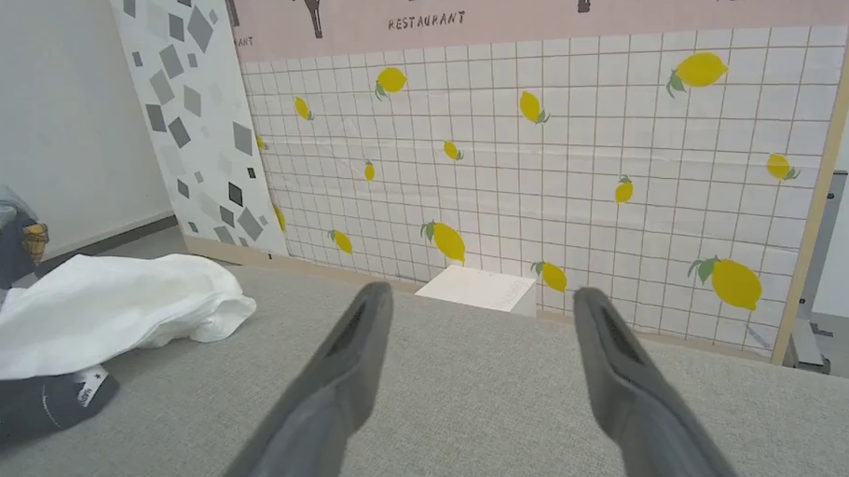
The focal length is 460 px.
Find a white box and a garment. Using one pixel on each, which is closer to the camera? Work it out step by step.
White box: pixel (468, 286), depth ≈ 101.4 cm
Garment: pixel (4, 412), depth ≈ 32.1 cm
Depths: 32.1 < 101.4
Closer: garment
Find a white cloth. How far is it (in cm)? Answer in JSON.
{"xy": [112, 305], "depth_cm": 39.6}
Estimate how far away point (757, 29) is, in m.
0.661
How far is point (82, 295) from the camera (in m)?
0.381
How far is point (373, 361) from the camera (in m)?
0.091
